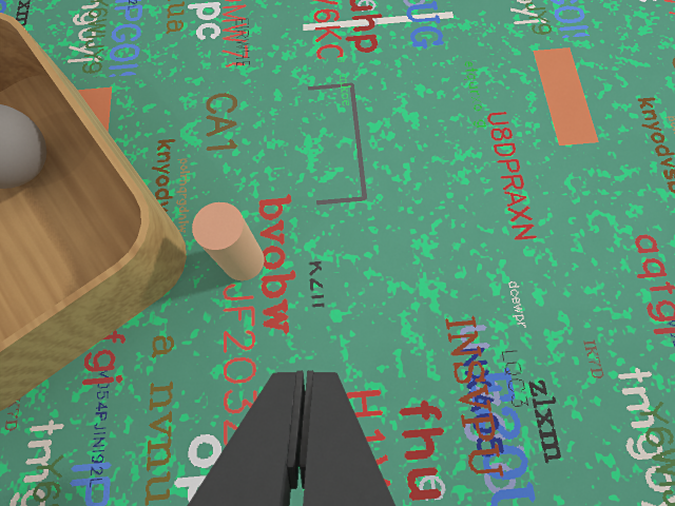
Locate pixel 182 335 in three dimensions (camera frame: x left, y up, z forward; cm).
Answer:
(7.1, -3.8, 21.0)

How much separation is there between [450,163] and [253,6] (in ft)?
0.501

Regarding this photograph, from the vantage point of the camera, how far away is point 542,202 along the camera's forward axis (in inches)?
8.92

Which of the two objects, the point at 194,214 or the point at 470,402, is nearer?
the point at 470,402

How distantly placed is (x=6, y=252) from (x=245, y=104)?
0.459 ft

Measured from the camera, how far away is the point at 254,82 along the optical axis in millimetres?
254

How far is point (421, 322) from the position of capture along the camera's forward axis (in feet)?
0.687

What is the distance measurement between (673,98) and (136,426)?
31.4cm

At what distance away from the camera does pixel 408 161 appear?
0.236 metres

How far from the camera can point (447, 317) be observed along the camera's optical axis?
0.688ft

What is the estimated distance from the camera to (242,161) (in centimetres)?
23.8

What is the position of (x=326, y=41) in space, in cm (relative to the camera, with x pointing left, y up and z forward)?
(0.6, 12.2, 26.2)

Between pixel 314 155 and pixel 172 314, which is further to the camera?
pixel 314 155

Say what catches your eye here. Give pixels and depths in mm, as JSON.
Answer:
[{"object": "cylinder", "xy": [228, 240], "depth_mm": 175}]

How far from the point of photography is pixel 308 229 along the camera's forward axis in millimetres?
225

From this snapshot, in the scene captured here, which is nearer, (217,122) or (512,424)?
(512,424)

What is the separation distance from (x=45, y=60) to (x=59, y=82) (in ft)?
0.050

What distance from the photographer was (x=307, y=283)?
216mm
